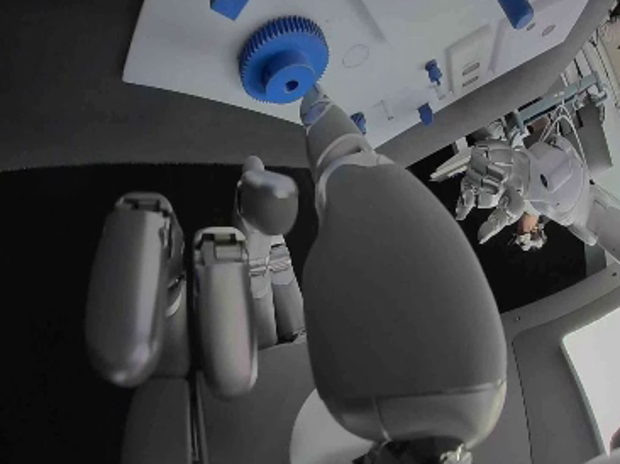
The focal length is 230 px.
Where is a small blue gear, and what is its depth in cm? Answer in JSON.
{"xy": [285, 56], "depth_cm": 12.1}
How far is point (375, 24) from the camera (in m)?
0.137
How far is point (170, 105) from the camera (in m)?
0.151
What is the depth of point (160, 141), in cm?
18.1
